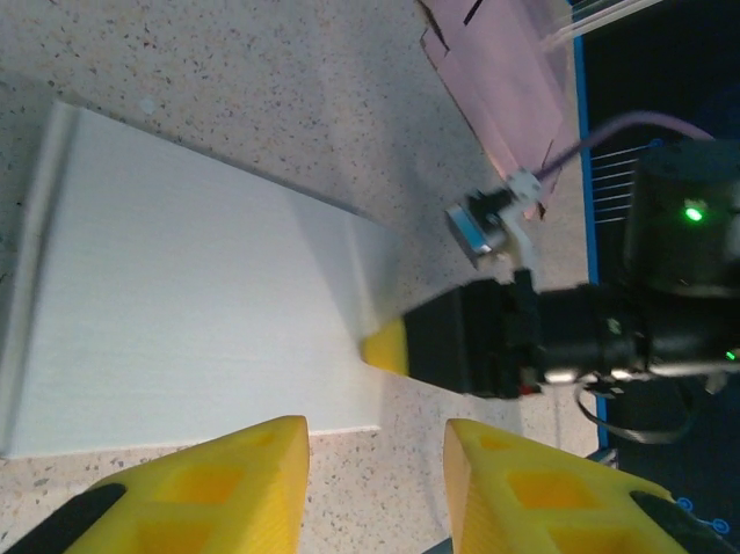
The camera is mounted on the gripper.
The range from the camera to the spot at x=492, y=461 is 7.1 cm.
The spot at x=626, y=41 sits 74.8 cm from the camera.
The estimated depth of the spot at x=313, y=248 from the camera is 29.3 cm.
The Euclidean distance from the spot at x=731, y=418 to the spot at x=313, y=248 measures 65.9 cm.
